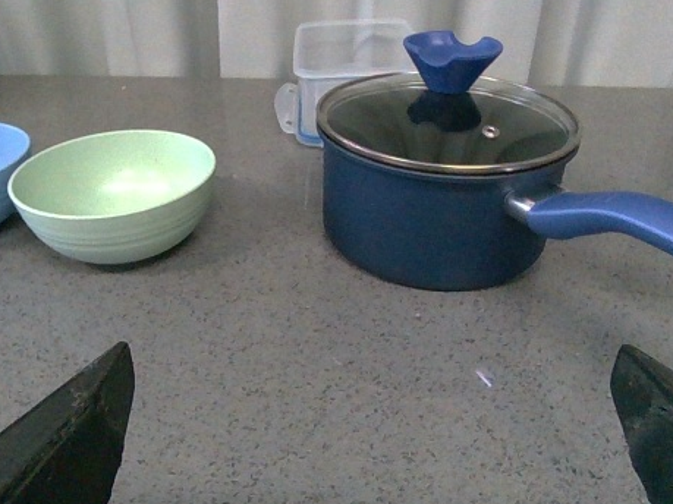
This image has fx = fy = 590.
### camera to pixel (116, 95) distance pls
around 68.6 centimetres

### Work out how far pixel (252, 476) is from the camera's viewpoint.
around 25.4 centimetres

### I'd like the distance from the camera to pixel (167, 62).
around 73.4 centimetres

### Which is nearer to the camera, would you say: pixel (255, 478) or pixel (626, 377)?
pixel (626, 377)

